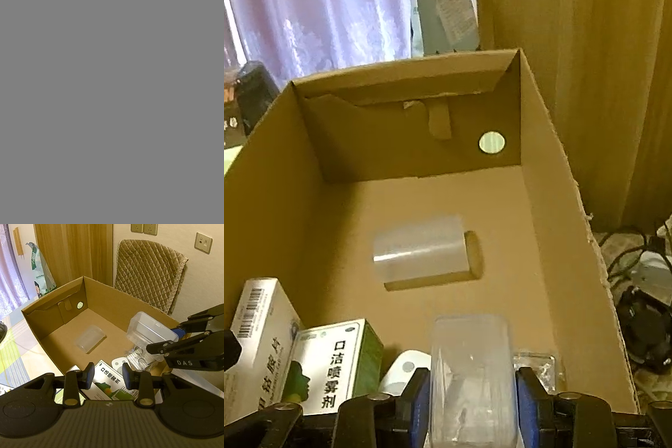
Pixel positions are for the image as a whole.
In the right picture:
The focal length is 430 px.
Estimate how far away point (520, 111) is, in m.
0.377
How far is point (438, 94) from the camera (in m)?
0.354
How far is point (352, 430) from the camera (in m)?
0.080
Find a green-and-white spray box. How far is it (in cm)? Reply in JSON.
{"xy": [336, 366], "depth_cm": 24.6}
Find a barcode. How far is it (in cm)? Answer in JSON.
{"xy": [246, 324], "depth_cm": 23.2}
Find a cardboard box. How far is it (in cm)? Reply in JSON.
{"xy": [584, 245], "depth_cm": 19.1}
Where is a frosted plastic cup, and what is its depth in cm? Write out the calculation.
Location: (421, 254)
Opposite edges: (373, 256), (465, 242)
Size in pixels = sqrt((465 - 373)**2 + (256 - 242)**2) = 93 px
Physical size ~ 7.1 cm
Depth = focal length * physical size / size in pixels = 430 * 7.1 / 93 = 32.8 cm
